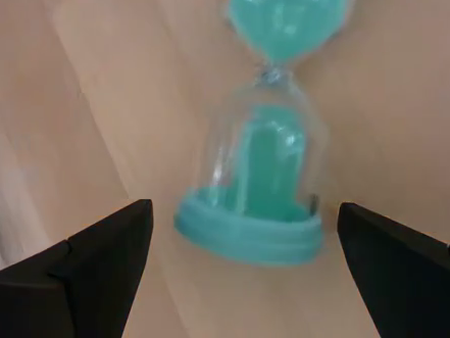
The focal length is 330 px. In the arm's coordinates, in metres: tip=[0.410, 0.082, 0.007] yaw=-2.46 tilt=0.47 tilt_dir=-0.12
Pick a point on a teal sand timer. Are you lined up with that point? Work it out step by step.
Teal sand timer: at (266, 164)
Spot straight below the gripper: (243, 215)
Gap right in the picture: about 0.008 m
Gap up in the picture: about 0.016 m
Picture right, in the arm's axes = (cos(yaw), sin(yaw)) = (cos(-2.46), sin(-2.46)) = (-0.777, -0.630)
Picture up, in the arm's axes = (-sin(yaw), cos(yaw)) = (0.630, -0.777)
Move = gap right * picture right + gap up * picture up = 0.008 * (-0.777, -0.630) + 0.016 * (0.630, -0.777) = (0.004, -0.017) m
New position = tip + move = (0.410, 0.082) + (0.004, -0.017) = (0.414, 0.065) m
Length of the move = sqrt(0.004^2 + (-0.017)^2) = 0.017 m
Lined up (within 0.02 m)? 0.017 < 0.02, so yes
